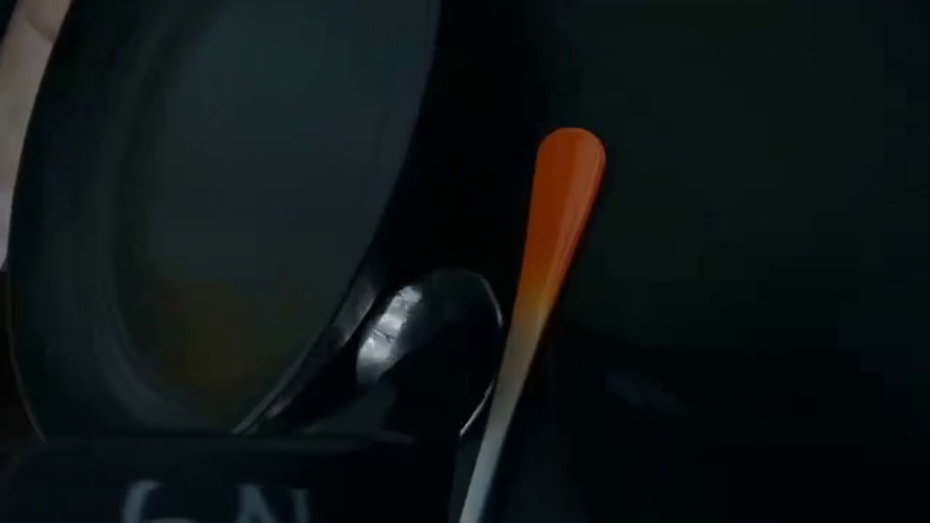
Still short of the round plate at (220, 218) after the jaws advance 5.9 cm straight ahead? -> Yes
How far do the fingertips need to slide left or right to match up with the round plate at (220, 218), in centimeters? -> Left: 10.8 cm
